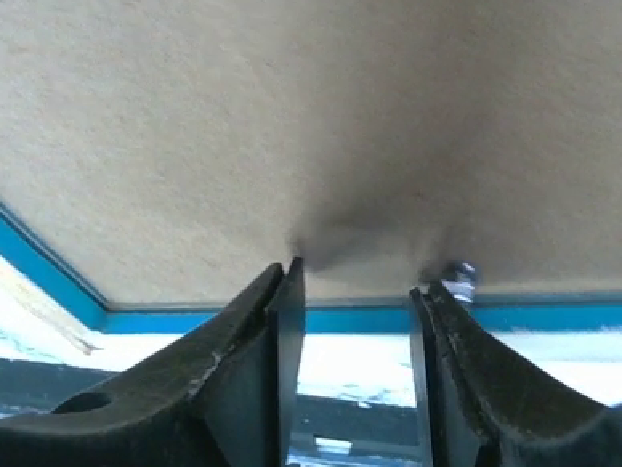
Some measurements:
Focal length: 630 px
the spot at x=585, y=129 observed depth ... 0.11 m
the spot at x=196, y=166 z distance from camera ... 0.14 m
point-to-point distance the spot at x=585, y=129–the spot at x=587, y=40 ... 0.02 m
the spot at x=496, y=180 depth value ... 0.12 m
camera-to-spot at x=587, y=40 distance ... 0.10 m
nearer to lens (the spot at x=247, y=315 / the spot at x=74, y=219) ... The spot at x=247, y=315
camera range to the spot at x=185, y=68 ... 0.12 m
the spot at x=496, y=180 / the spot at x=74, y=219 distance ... 0.11 m
